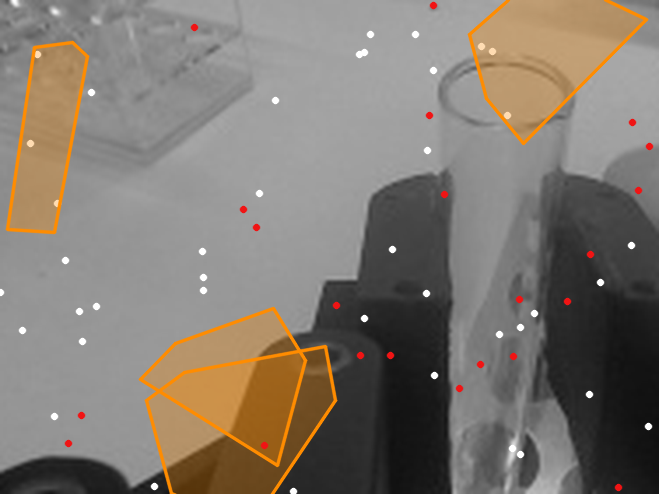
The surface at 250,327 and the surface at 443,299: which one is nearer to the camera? The surface at 443,299
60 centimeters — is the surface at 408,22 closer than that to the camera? Yep
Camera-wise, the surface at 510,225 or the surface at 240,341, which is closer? The surface at 510,225
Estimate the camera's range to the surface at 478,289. Approximately 8.6 centimeters
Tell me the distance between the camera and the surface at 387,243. Approximately 8.4 centimeters
